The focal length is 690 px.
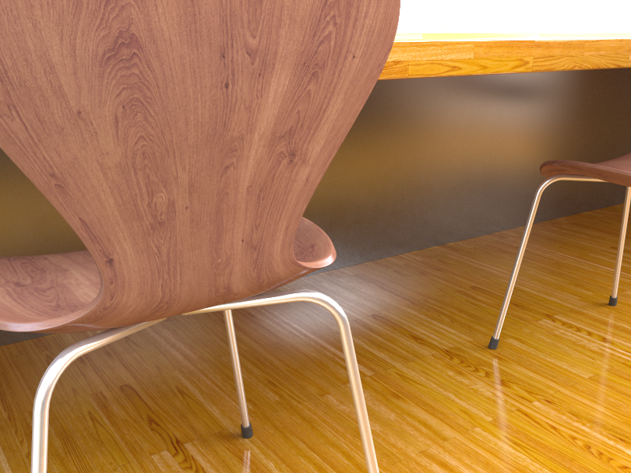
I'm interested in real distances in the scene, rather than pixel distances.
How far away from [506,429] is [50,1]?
94cm

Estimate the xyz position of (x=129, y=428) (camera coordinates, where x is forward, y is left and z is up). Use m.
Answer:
(1.12, 0.30, -0.31)

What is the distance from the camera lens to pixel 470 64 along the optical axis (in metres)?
0.96

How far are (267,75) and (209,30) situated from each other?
0.21 feet

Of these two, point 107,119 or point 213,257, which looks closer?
point 107,119

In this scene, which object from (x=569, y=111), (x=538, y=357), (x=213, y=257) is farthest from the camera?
(x=569, y=111)

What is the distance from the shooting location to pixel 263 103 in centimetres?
57

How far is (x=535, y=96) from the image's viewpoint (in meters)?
2.14

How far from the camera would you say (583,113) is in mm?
2293

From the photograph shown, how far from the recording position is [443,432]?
3.62ft

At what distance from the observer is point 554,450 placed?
41.5 inches

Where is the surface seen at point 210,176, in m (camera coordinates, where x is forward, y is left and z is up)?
(0.57, 0.09, 0.05)

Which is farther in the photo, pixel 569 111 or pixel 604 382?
pixel 569 111

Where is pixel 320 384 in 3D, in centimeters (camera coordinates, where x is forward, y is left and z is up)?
(125, -1, -27)

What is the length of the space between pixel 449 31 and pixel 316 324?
140 cm

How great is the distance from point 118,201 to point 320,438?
2.21 ft

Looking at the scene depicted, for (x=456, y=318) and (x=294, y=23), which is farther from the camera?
(x=456, y=318)

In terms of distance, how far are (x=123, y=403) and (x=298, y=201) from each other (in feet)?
2.35

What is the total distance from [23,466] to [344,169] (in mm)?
1055

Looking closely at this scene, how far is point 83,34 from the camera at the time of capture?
0.47 metres

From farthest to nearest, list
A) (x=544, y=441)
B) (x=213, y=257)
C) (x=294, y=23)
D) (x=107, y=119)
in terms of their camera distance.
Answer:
(x=544, y=441)
(x=213, y=257)
(x=294, y=23)
(x=107, y=119)

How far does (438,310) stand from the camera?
1.59 meters

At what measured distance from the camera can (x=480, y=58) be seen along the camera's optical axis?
96 centimetres
